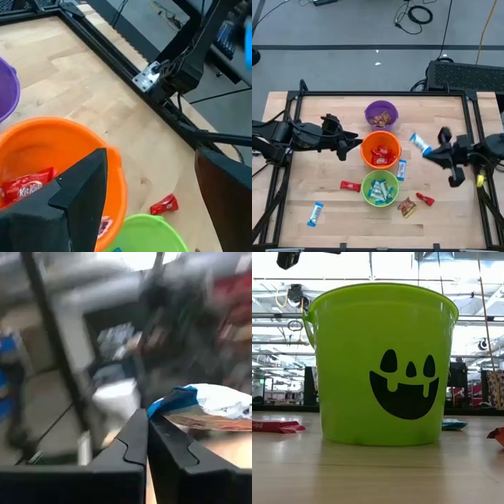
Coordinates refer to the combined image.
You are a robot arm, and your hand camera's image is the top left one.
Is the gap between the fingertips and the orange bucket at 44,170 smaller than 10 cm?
no
